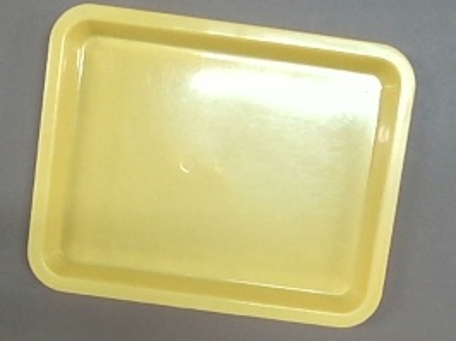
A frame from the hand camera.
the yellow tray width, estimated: 33.2 centimeters
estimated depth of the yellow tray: 63.2 centimeters
